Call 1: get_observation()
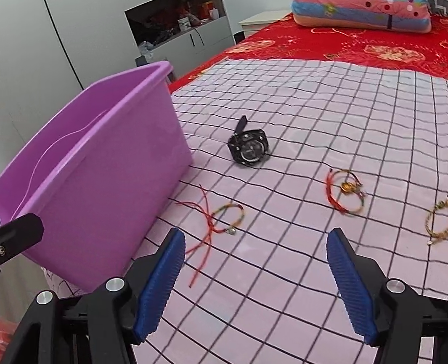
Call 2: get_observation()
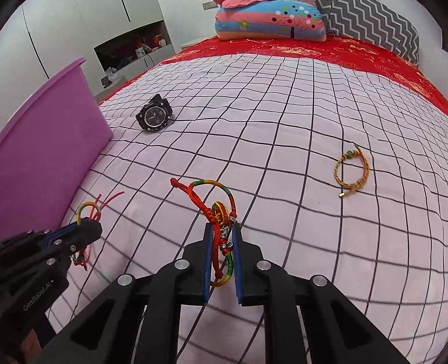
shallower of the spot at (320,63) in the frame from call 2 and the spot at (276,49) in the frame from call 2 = the spot at (320,63) in the frame from call 2
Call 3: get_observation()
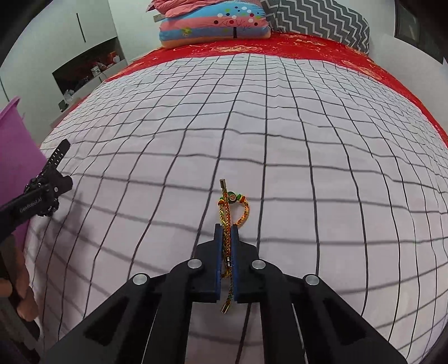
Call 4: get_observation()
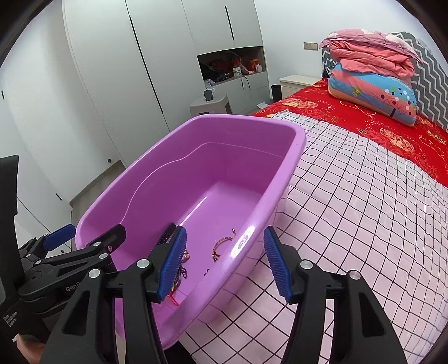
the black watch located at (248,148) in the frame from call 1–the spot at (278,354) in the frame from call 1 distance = 305 millimeters
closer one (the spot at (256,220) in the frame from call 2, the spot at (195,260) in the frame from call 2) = the spot at (195,260) in the frame from call 2
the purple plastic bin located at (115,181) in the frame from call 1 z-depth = 309 millimeters
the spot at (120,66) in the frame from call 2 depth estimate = 1400 millimeters
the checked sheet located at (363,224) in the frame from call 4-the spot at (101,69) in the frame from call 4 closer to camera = the checked sheet located at (363,224) in the frame from call 4
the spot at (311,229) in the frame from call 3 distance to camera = 118 millimeters
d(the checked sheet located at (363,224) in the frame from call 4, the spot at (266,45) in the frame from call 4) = 2293 millimeters
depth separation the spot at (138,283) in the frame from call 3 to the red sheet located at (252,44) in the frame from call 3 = 506 millimeters
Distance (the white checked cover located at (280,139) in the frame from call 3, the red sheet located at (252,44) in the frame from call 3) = 724 millimeters
